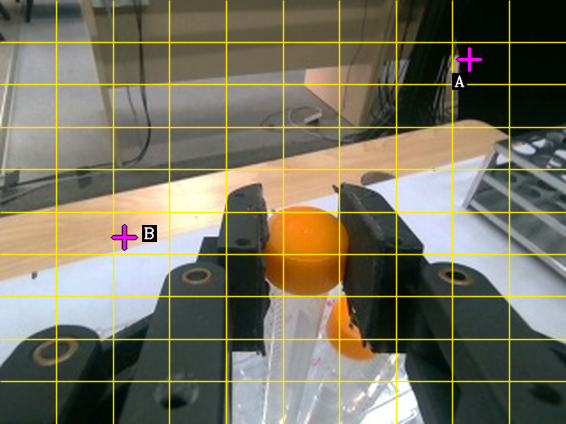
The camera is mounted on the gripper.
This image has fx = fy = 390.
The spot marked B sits thirty-four centimetres from the camera.
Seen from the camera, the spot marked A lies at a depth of one hundred thirty-one centimetres.
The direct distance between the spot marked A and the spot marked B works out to one hundred thirty-five centimetres.
